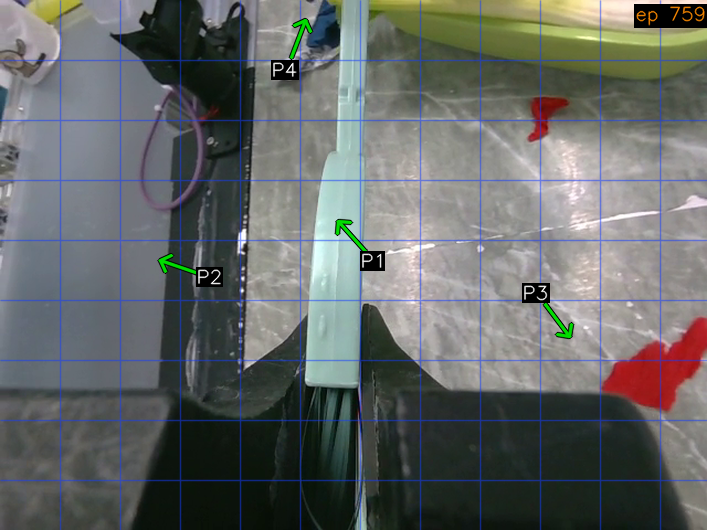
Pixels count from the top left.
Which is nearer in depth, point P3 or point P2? Point P3
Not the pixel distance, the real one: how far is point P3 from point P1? 29.8 centimeters
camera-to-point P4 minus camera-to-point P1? 43.3 centimeters
